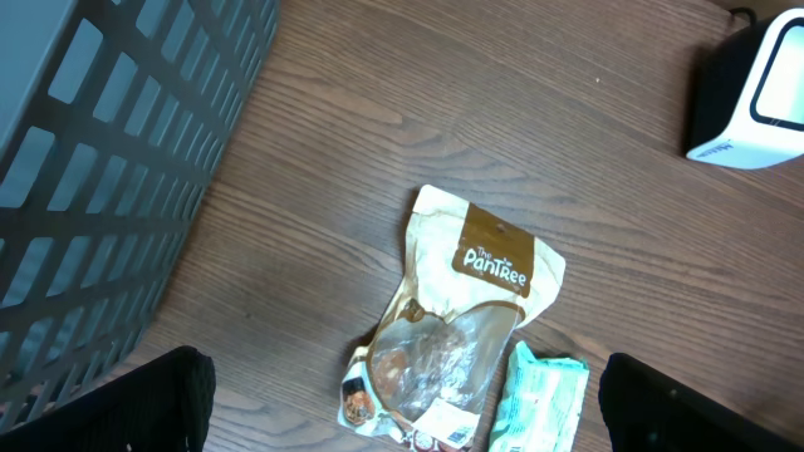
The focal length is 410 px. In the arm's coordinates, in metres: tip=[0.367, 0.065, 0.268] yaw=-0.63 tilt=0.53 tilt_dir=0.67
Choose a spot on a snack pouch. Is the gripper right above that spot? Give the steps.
Snack pouch: pixel (484, 271)
Going straight down, the gripper lands at: (355, 280)
Gap right in the picture: about 0.101 m
Gap up in the picture: about 0.011 m
Picture right, in the arm's axes = (cos(yaw), sin(yaw)) = (cos(-0.63), sin(-0.63)) = (0.808, -0.589)
Picture up, in the arm's axes = (-sin(yaw), cos(yaw)) = (0.589, 0.808)
Move = gap right * picture right + gap up * picture up = 0.101 * (0.808, -0.589) + 0.011 * (0.589, 0.808) = (0.088, -0.051) m
Target = tip + move = (0.367, 0.065) + (0.088, -0.051) = (0.455, 0.014) m
Distance to move = sqrt(0.088^2 + (-0.051)^2) = 0.102 m
Lined up (within 0.02 m)? 0.102 >= 0.02, so no
